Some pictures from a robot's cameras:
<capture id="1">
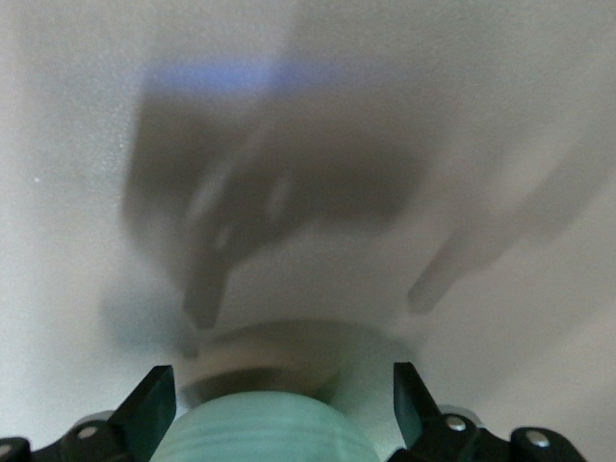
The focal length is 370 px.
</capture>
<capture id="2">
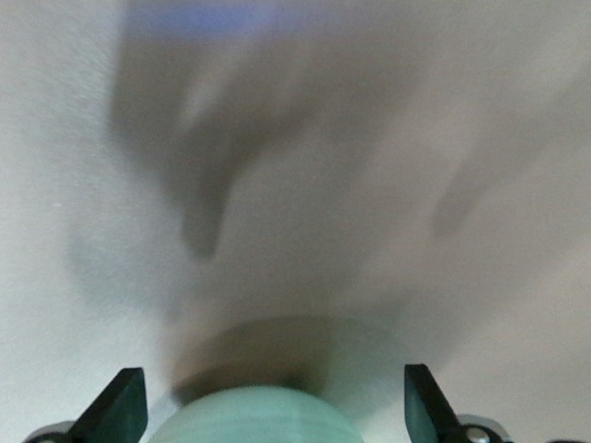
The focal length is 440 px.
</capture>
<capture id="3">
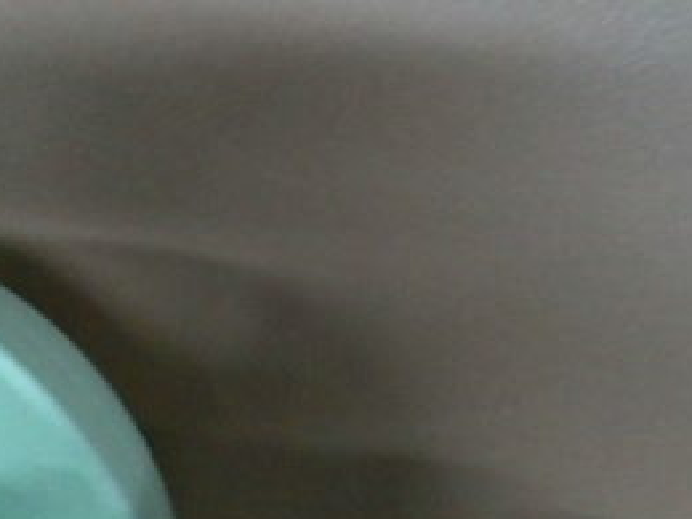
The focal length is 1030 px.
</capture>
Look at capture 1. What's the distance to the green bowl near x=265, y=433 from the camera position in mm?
148
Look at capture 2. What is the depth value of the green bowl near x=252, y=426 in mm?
194
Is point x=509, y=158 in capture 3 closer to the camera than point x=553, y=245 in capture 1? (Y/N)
N.
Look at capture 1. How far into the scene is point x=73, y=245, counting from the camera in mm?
132
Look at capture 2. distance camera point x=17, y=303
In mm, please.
185
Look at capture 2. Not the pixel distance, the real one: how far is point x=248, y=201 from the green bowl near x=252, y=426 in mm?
103
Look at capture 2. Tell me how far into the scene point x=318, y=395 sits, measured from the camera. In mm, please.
251
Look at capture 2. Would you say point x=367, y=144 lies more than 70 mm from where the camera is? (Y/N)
Y.
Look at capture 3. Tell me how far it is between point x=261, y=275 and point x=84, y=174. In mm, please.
36
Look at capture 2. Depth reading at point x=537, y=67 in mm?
132
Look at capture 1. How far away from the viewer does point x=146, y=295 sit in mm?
148
